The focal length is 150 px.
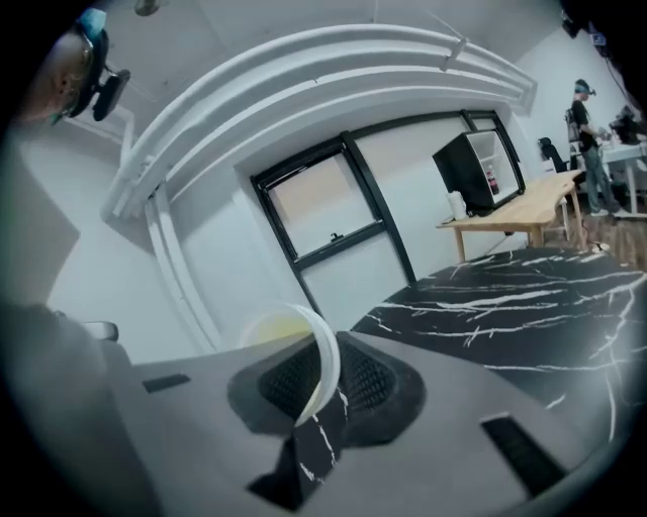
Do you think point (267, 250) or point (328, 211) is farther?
point (328, 211)

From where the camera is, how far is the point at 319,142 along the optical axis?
1.166 meters

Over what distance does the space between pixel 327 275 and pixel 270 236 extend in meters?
0.580

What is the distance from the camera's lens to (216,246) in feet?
3.317

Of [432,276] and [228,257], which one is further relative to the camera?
[228,257]

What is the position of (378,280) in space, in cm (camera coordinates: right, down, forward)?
(45.2, 21.9, 135.5)

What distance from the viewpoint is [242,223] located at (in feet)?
3.249

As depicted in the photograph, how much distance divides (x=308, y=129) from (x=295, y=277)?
118.4cm

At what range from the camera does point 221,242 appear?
1008mm

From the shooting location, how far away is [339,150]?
1186 millimetres

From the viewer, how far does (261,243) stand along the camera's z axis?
100.4cm

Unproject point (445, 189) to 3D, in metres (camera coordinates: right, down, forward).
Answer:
(1.164, -0.675, 1.242)

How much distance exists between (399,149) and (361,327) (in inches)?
61.51

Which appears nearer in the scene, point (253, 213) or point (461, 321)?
point (461, 321)

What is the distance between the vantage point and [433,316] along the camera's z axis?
0.320 meters

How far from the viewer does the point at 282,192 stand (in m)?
1.275

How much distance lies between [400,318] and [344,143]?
1402 millimetres
